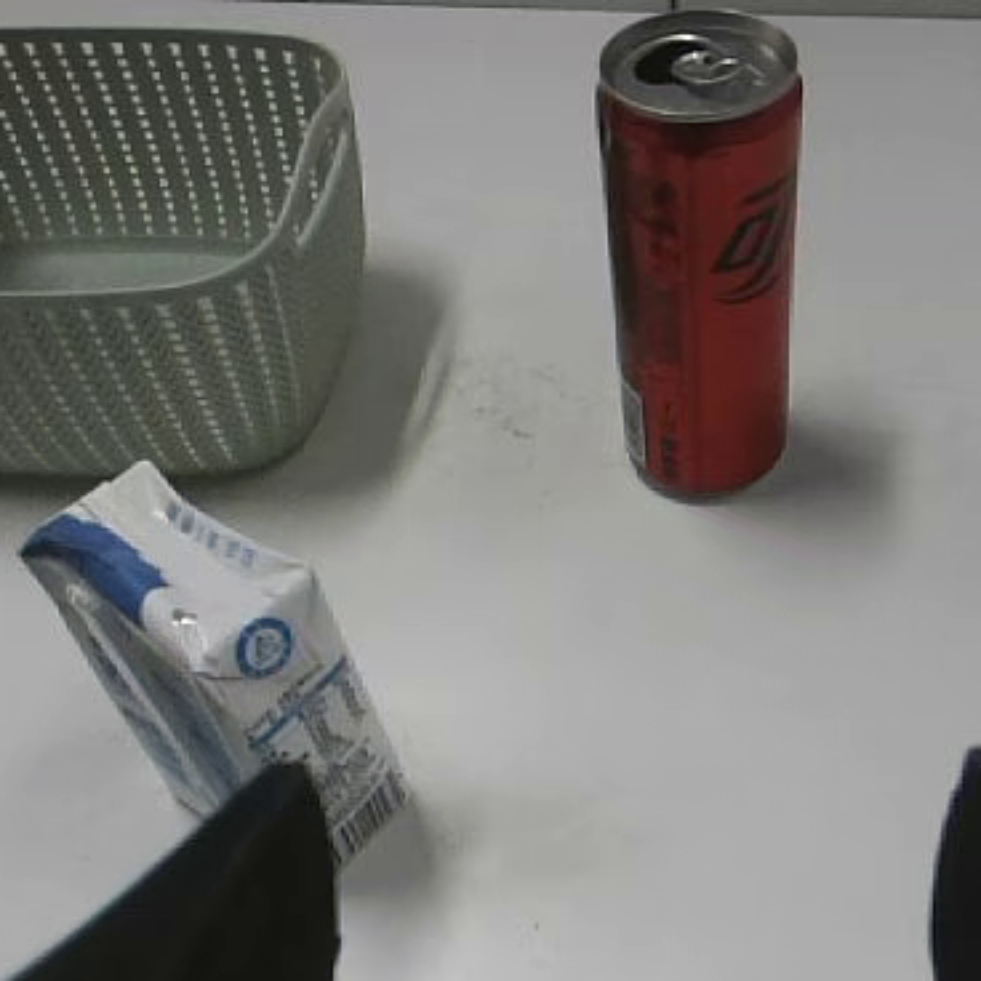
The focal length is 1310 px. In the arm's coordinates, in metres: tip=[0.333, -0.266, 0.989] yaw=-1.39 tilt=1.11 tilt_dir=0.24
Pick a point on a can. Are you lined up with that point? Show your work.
Can: at (702, 94)
Going straight down, the gripper lands: below the image
Error right in the image: about 0.013 m
Error up in the image: about 0.242 m
Image right, in the arm's axes = (cos(yaw), sin(yaw)) = (cos(-1.39), sin(-1.39)) = (0.180, -0.984)
Image up, in the arm's axes = (-sin(yaw), cos(yaw)) = (0.984, 0.180)
Move = error right * image right + error up * image up = 0.013 * (0.180, -0.984) + 0.242 * (0.984, 0.180) = (0.240, 0.031) m
Target = tip + move = (0.333, -0.266) + (0.240, 0.031) = (0.573, -0.235) m
Distance to move = sqrt(0.240^2 + 0.031^2) = 0.242 m
Lined up (within 0.02 m)? 0.242 >= 0.02, so no
